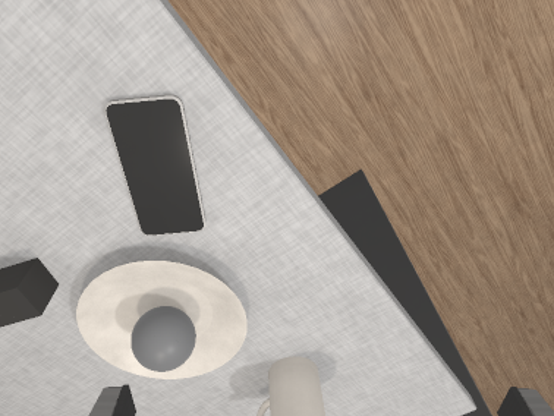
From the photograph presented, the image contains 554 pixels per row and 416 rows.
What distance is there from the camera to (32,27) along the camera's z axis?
33.6 cm

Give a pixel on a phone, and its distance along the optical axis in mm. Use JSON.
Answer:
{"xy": [157, 163], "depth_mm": 395}

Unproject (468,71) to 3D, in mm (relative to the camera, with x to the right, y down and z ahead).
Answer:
(599, -428, 1327)

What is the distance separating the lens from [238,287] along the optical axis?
0.49 m

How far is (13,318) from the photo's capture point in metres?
0.43

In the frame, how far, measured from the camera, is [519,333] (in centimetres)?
198.8

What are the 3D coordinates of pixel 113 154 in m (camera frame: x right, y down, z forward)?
(-0.157, -0.051, 0.396)

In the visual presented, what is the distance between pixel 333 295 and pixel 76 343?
13.23 inches

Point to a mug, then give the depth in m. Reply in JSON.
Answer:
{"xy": [295, 413], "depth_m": 0.491}

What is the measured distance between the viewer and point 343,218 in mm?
1328

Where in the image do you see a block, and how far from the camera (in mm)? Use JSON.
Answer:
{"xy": [9, 295], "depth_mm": 415}

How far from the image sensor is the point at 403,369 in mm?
591

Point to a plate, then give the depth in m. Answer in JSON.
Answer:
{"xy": [161, 287], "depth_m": 0.481}

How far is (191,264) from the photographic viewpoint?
47.0 cm

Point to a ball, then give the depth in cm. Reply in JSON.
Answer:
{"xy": [163, 339], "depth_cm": 43.8}

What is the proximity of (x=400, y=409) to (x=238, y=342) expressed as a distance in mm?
313

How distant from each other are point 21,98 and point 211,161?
0.17 m

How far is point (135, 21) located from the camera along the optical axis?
13.33 inches
